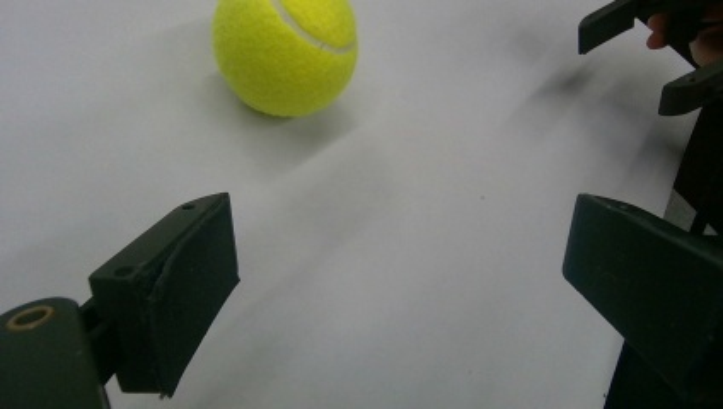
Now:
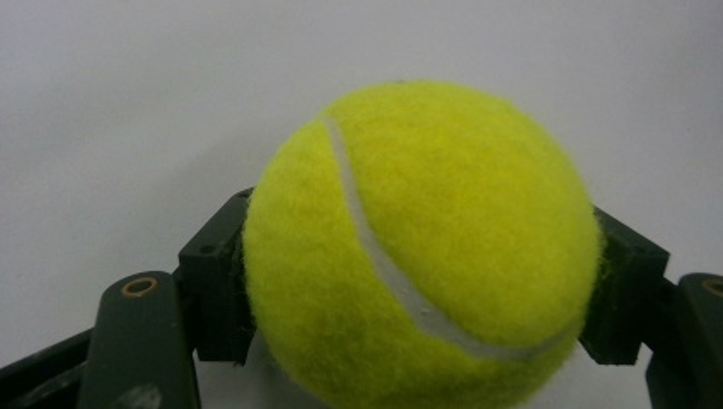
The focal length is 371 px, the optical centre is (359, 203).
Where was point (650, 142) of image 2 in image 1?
[435, 59]
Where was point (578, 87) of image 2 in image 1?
[398, 27]
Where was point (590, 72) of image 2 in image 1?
[406, 22]
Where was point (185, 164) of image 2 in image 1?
[164, 22]
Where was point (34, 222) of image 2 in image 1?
[76, 32]
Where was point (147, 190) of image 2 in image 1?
[142, 29]
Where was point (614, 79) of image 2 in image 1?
[420, 27]
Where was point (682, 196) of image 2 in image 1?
[449, 85]
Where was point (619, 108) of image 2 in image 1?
[420, 41]
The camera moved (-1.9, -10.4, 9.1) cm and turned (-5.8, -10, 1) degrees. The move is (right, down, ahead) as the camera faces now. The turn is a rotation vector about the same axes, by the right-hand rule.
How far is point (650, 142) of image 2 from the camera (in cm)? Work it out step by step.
Same point in image 1: (435, 59)
Lens distortion: small
With the camera's turn undone = (435, 59) rotated by (5.8, 10, -1) degrees = (508, 2)
Shift in x = 508 - 650 = -142 px
Pixels from centre = 508 - 359 = 149 px
Depth = (focal length × move right - pixels from centre × move ahead) / shift = (371 × (-1.9) - 149 × 9.1) / (-142) = (-704.9 - 1355.9) / (-142) = -2060.8 / (-142) = 14.5 cm
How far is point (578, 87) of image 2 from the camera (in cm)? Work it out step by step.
Same point in image 1: (398, 27)
Lens distortion: small
With the camera's turn undone = (398, 27) rotated by (5.8, 10, -1) degrees = (466, -30)
Shift in y = -30 - 87 = -117 px
Pixels from centre = -30 - 203 = -233 px
Depth = (focal length × move down - pixels from centre × move ahead) / shift = (371 × (-10.4) - (-233) × 9.1) / (-117) = (-3858.4 - (-2120.3)) / (-117) = -1738.1 / (-117) = 14.9 cm
